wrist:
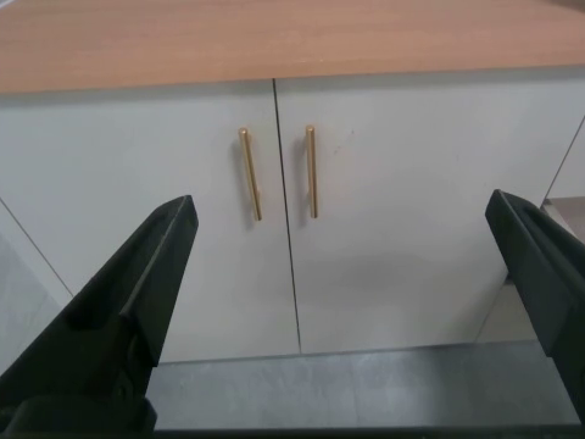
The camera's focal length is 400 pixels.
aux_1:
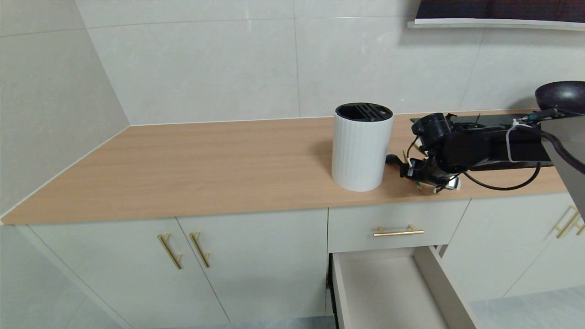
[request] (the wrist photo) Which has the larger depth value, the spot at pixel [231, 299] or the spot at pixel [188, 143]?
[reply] I'd go with the spot at pixel [231, 299].
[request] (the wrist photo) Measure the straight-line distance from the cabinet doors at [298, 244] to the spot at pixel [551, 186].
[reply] It's about 39.4cm.
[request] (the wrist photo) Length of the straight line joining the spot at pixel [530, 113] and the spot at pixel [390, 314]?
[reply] 45.9cm
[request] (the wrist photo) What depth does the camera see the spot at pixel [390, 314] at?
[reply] Roughly 78.7cm.
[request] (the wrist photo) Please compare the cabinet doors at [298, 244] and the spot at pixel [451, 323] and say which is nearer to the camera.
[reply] The cabinet doors at [298, 244] is closest.
